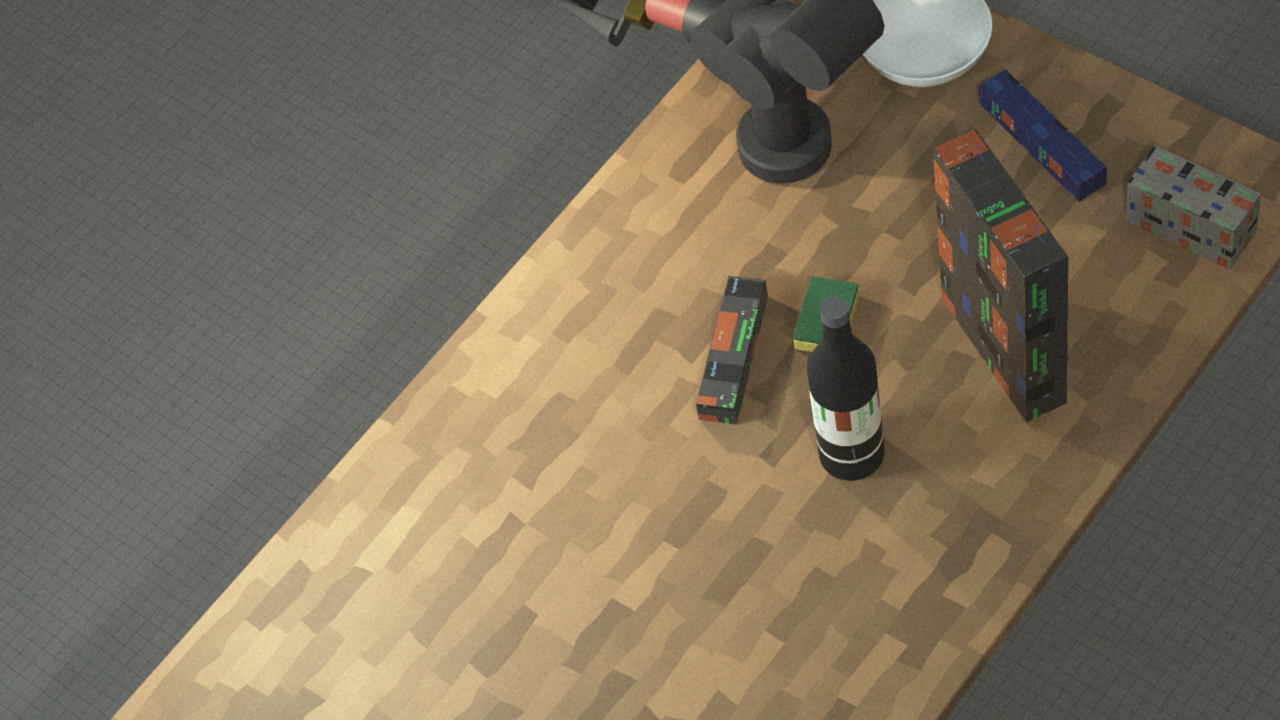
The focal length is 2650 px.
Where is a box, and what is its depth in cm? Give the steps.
Pixel: (1002, 274)
Edges: (934, 173), (1066, 368)
Size in the image = √((1066 − 934)² + (368 − 173)²) = 235 px
Physical size ≈ 26.7 cm
Depth = focal length × physical size ÷ size in the image = 2650 × 26.7 ÷ 235 = 301.1 cm
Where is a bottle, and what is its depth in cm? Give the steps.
Pixel: (845, 398)
Edges: (810, 392), (877, 384)
Size in the image = √((877 − 810)² + (392 − 384)²) = 67 px
Physical size ≈ 7.3 cm
Depth = focal length × physical size ÷ size in the image = 2650 × 7.3 ÷ 67 = 288.7 cm
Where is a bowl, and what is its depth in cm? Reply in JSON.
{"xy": [930, 40], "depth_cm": 335.9}
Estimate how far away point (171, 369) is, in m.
4.088
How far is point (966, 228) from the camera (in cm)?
291.9
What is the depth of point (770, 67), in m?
3.098
